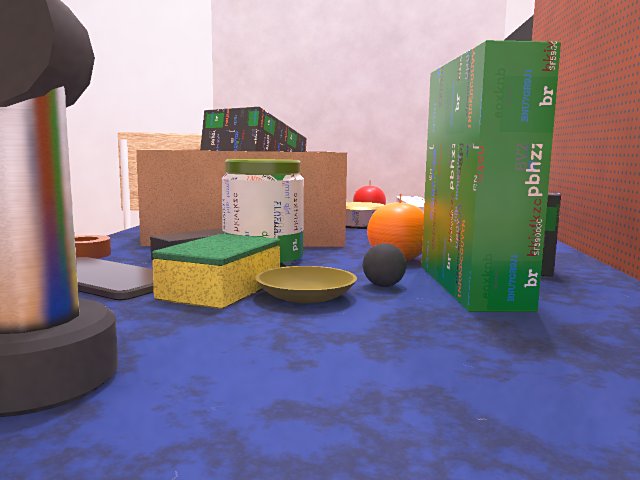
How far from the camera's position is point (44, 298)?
25.4cm

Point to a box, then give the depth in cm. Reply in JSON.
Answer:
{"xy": [248, 131], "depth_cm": 75.7}

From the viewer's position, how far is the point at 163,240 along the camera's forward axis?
56.1 cm

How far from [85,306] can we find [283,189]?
0.28 meters

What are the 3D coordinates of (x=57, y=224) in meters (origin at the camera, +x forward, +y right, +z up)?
(0.257, -0.128, 0.008)

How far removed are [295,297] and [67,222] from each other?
18.8cm

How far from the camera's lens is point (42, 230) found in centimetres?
25.0

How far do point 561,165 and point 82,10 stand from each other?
118.57 inches

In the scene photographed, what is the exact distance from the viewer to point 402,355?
32.1 cm

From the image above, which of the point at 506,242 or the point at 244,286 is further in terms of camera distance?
the point at 244,286

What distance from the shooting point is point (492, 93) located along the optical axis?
0.38 meters

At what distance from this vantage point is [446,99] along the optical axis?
1.556 ft

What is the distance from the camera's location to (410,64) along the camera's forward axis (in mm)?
1187

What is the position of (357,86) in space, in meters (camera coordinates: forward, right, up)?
(1.207, 0.086, 0.352)

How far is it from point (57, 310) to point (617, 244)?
606mm

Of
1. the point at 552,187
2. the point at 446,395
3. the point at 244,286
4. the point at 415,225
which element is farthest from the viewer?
the point at 552,187

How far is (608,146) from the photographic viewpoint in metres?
0.66

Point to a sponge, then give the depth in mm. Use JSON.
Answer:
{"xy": [213, 269], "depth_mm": 403}
